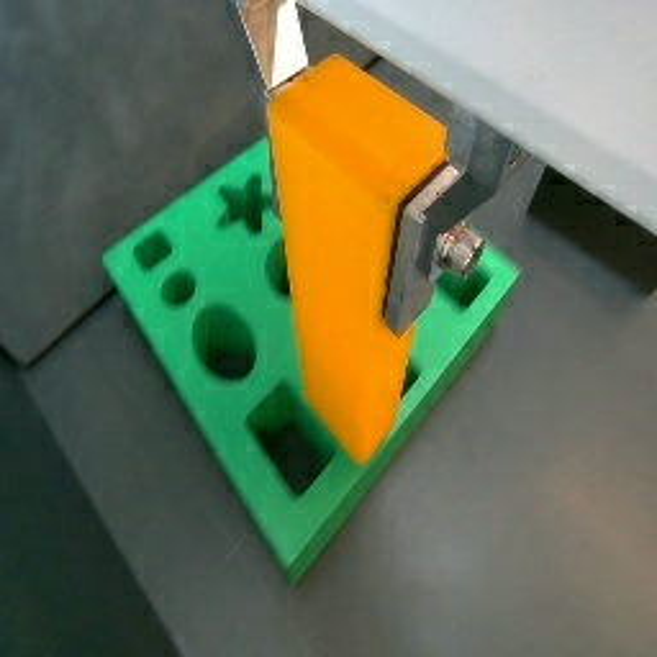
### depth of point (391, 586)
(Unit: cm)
Approximately 25.7 cm.

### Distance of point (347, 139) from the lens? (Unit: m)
Approximately 0.119 m.

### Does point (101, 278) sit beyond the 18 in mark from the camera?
No.

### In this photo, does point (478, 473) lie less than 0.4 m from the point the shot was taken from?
Yes.

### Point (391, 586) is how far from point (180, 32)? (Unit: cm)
Approximately 39.9 cm.

